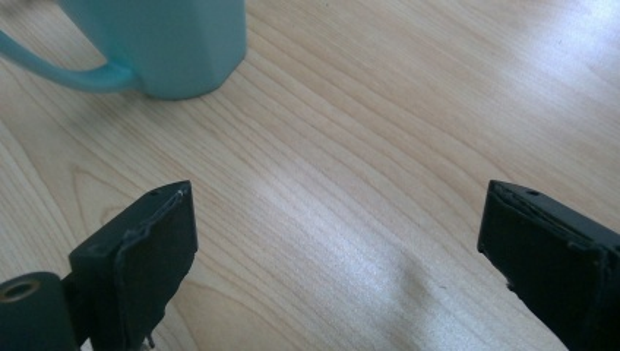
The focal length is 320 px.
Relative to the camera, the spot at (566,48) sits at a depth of 190 mm.
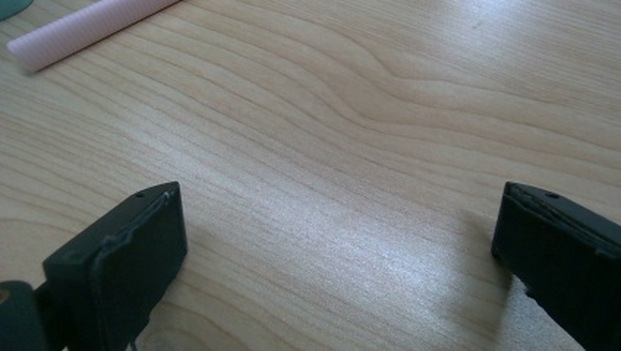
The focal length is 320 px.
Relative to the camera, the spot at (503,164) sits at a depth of 112 mm.
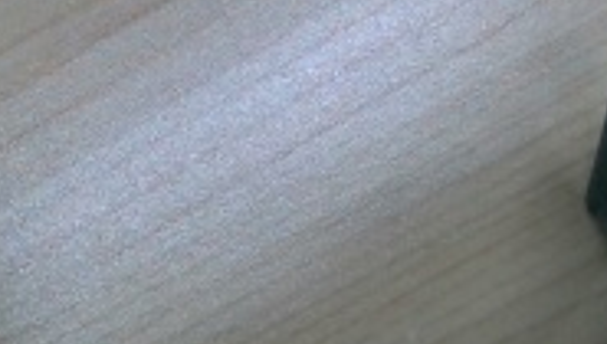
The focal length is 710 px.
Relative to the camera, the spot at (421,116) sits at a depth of 108 mm.
